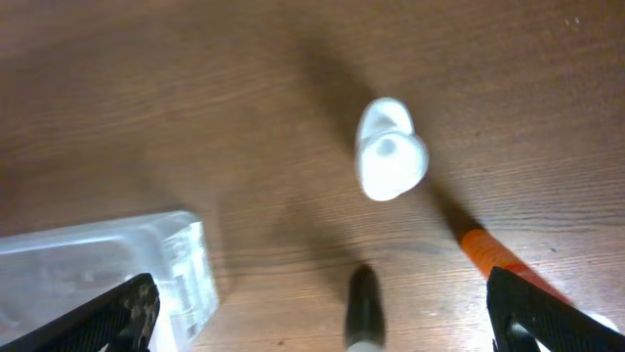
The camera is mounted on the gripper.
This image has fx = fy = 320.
Q: Would the container at (63, 264) be cut away before the middle if you cropped the photo bit by bit from its right side?
A: No.
Q: Which border of the frame, right or left, lies furthest from the container at (63, 264)?
A: Right.
